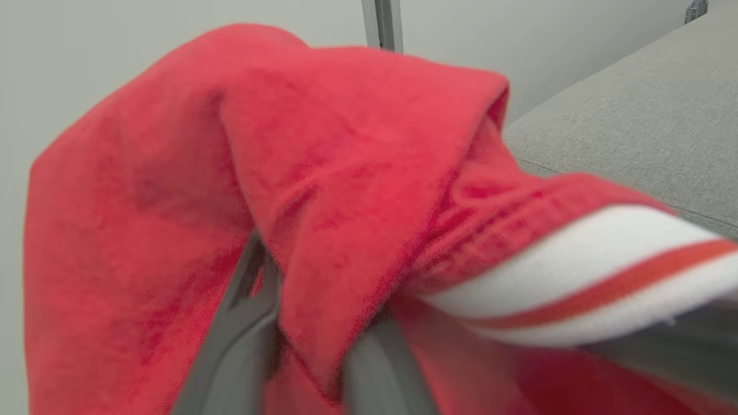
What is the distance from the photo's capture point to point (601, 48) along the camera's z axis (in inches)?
45.94

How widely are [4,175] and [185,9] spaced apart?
0.279 metres

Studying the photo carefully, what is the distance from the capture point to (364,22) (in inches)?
28.61

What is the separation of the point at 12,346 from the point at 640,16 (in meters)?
1.444

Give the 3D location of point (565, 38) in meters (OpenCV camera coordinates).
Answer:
(0.416, -0.361, 1.062)

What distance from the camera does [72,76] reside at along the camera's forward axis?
49.4 cm

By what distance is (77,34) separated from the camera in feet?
1.585

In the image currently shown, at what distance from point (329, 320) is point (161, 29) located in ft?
1.863

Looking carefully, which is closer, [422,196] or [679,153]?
[422,196]

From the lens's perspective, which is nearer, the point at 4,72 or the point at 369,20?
the point at 4,72

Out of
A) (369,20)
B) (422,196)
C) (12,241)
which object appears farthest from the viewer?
(369,20)

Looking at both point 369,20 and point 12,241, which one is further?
point 369,20

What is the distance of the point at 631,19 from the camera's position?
1.204 m

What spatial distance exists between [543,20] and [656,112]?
1.831ft

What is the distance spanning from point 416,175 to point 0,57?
1.802 ft

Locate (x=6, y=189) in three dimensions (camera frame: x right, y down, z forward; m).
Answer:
(-0.399, -0.020, 0.486)

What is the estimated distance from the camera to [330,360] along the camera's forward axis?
0.076 m

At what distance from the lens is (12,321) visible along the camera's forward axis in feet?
1.746

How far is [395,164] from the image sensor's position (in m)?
0.079

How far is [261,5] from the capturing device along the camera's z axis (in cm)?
61.1

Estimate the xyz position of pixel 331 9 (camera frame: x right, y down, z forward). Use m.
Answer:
(-0.053, -0.283, 0.682)

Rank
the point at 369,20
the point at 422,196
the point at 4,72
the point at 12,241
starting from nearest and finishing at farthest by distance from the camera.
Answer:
the point at 422,196, the point at 4,72, the point at 12,241, the point at 369,20

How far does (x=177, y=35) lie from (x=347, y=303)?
572mm
